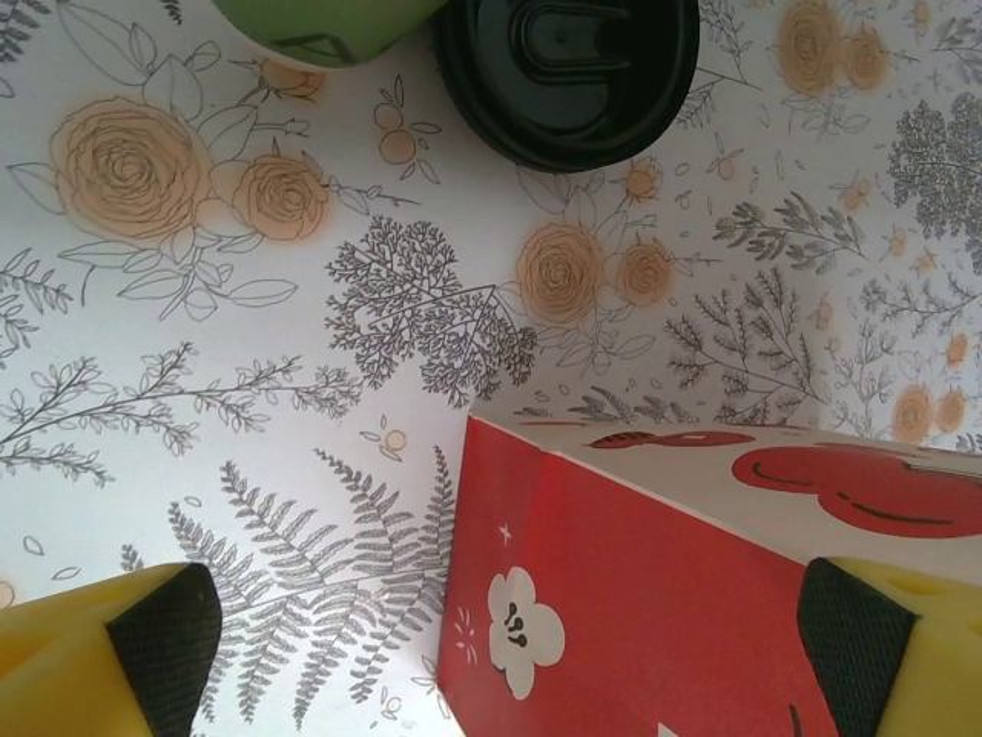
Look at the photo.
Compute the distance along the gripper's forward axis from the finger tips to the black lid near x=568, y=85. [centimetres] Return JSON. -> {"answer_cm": 16.3}
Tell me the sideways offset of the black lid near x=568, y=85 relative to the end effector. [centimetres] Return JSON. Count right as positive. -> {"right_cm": 2.3}
